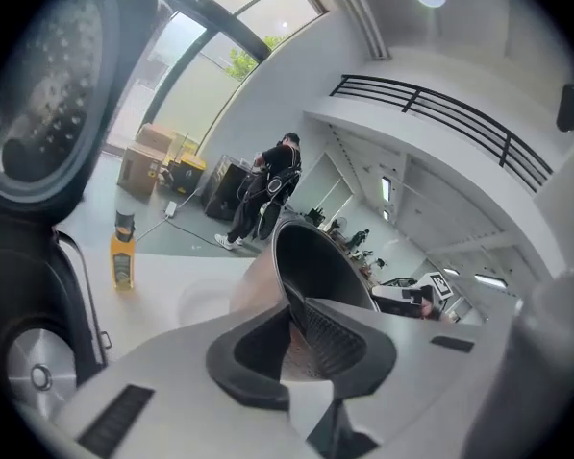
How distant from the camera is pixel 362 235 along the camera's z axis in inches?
190.50

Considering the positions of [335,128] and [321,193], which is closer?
[335,128]

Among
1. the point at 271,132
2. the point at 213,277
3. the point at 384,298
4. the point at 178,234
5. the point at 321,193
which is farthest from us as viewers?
the point at 321,193

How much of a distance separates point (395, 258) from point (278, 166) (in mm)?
4999

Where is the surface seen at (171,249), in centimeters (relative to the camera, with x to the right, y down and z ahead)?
(-111.0, 19.1, 119.6)

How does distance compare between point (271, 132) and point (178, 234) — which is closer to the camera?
point (178, 234)

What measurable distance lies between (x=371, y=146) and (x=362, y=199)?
299.4 centimetres

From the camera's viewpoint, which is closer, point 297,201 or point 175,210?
point 175,210

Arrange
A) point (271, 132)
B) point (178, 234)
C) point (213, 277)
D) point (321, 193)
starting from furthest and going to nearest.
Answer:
1. point (321, 193)
2. point (271, 132)
3. point (178, 234)
4. point (213, 277)

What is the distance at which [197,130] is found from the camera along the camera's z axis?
6.399 feet

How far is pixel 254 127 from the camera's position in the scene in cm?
220.9

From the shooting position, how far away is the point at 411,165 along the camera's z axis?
1897mm

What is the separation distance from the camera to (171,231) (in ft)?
4.388

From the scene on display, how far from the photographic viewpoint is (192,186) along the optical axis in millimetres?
1990

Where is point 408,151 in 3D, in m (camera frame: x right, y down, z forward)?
(1.531, -1.003, 1.364)

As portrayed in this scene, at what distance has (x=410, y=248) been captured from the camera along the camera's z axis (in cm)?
394.2

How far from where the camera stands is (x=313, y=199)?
4485mm

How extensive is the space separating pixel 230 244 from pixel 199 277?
1394 millimetres

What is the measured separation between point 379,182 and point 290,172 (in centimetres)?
336.6

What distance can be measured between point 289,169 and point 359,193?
4.648 meters

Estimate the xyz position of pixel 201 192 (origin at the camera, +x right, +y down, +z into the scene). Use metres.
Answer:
(-1.454, -0.622, 2.239)

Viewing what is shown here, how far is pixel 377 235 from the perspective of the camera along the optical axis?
4.618 meters

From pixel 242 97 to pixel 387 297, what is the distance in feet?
9.412
